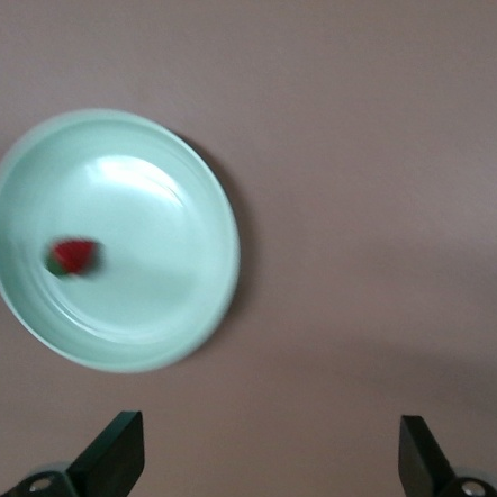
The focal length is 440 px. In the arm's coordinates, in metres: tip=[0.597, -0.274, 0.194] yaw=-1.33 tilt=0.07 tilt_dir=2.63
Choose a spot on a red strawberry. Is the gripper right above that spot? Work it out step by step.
Red strawberry: pixel (72, 255)
Spot straight below the gripper: (298, 316)
Error right in the picture: about -0.174 m
Error up in the picture: about 0.055 m
Picture right, in the arm's axes = (cos(yaw), sin(yaw)) = (cos(-1.33), sin(-1.33)) = (0.238, -0.971)
Picture up, in the arm's axes = (-sin(yaw), cos(yaw)) = (0.971, 0.238)
Move = error right * picture right + error up * picture up = -0.174 * (0.238, -0.971) + 0.055 * (0.971, 0.238) = (0.012, 0.182) m
Goal = tip + move = (0.597, -0.274) + (0.012, 0.182) = (0.609, -0.092) m
Length of the move = sqrt(0.012^2 + 0.182^2) = 0.182 m
Lined up (within 0.02 m)? 0.182 >= 0.02, so no
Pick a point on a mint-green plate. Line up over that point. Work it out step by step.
Mint-green plate: pixel (107, 177)
Spot straight below the gripper: (298, 316)
Error right in the picture: about -0.149 m
Error up in the picture: about 0.116 m
Picture right, in the arm's axes = (cos(yaw), sin(yaw)) = (cos(-1.33), sin(-1.33)) = (0.238, -0.971)
Picture up, in the arm's axes = (-sin(yaw), cos(yaw)) = (0.971, 0.238)
Move = error right * picture right + error up * picture up = -0.149 * (0.238, -0.971) + 0.116 * (0.971, 0.238) = (0.077, 0.172) m
Goal = tip + move = (0.597, -0.274) + (0.077, 0.172) = (0.674, -0.102) m
Length of the move = sqrt(0.077^2 + 0.172^2) = 0.188 m
Already lined up (within 0.02 m)? 0.188 >= 0.02, so no
